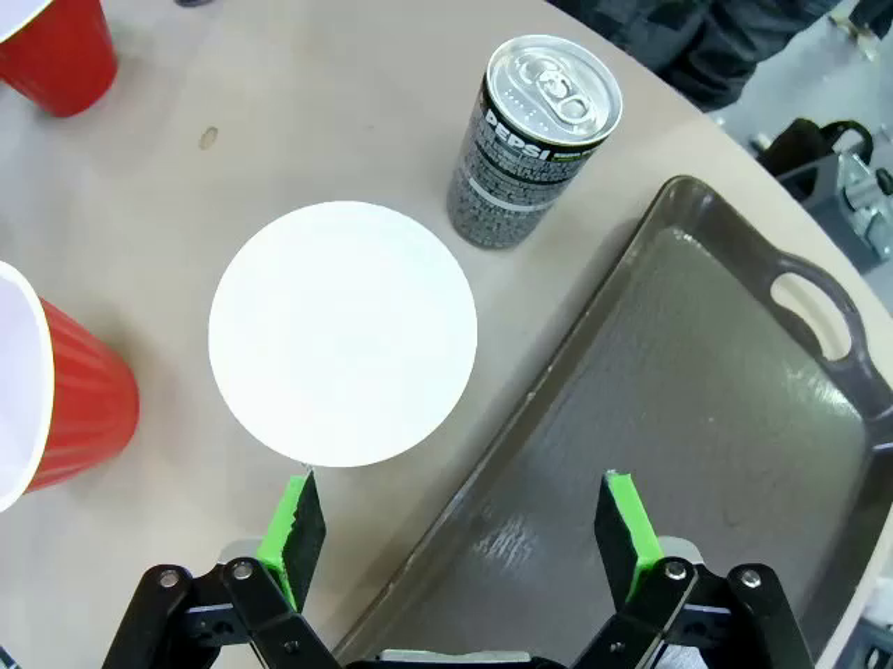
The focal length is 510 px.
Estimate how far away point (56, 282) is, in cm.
23.8
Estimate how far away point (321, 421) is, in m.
0.201
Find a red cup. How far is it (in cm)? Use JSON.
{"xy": [56, 397], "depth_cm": 13.7}
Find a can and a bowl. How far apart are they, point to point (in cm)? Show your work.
Can: pixel (537, 133), depth ~ 16.2 cm
Bowl: pixel (342, 336), depth ~ 21.3 cm
Difference across the image ~ 10.2 cm
Depth difference = 21.3 - 16.2 = 5.1 cm
Straight-line distance = sqrt(difference across the image**2 + depth difference**2) = sqrt(10.2**2 + 5.1**2) = 11.4 cm
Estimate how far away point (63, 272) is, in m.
0.239
